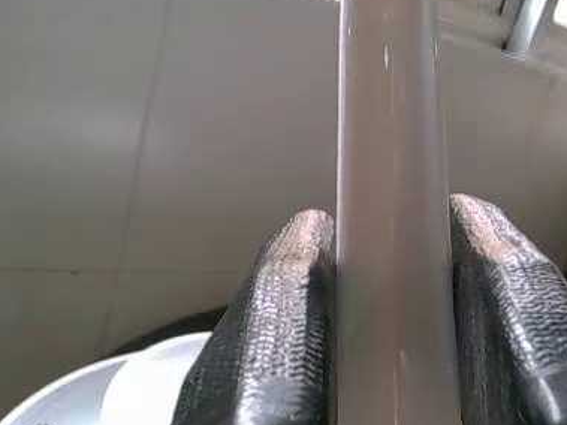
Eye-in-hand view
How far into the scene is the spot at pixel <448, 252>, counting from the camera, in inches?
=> 3.4in
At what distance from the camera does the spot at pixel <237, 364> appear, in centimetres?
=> 6.2cm
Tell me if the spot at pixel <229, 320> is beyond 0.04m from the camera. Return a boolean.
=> true
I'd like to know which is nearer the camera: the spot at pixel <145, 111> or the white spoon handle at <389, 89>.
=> the white spoon handle at <389, 89>
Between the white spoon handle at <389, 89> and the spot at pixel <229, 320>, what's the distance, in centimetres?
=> 4.5cm
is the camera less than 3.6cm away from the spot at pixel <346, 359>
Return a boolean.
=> false
